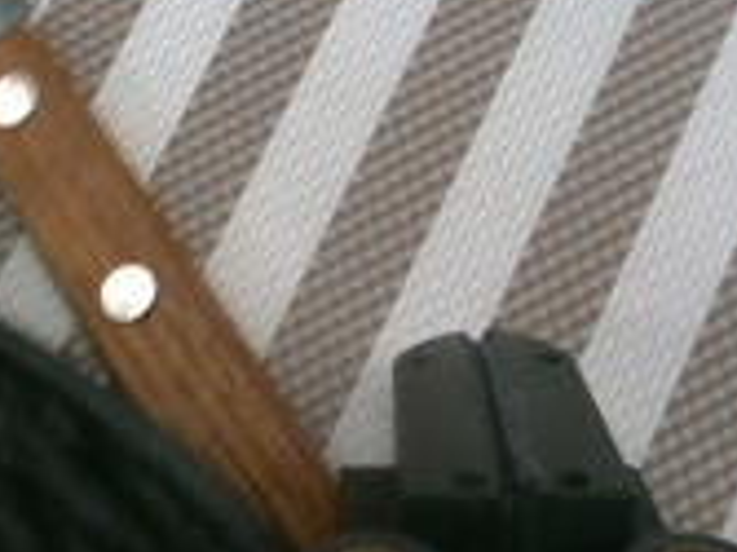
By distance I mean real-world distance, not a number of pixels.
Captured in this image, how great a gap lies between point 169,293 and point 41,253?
0.051ft

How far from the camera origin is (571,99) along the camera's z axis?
11.8 cm

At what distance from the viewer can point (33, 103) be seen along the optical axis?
112 millimetres

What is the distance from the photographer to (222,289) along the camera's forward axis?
115 mm

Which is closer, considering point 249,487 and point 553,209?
point 249,487

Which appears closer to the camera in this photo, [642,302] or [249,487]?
[249,487]

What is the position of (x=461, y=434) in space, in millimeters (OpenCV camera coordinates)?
(8, 13, 80)

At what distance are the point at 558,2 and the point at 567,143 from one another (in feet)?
0.060

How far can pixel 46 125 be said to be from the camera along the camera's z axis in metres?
0.111

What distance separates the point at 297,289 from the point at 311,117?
0.071 ft

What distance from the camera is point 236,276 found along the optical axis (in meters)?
0.116

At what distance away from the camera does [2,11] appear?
12.2cm

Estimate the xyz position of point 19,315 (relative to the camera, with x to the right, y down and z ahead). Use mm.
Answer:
(-42, 5, 116)

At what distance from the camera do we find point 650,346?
11.1cm

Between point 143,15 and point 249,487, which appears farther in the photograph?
point 143,15

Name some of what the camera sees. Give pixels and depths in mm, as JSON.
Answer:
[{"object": "knife", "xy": [94, 245], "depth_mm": 107}]

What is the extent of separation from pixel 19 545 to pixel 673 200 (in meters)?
0.082

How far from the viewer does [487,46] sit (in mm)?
120
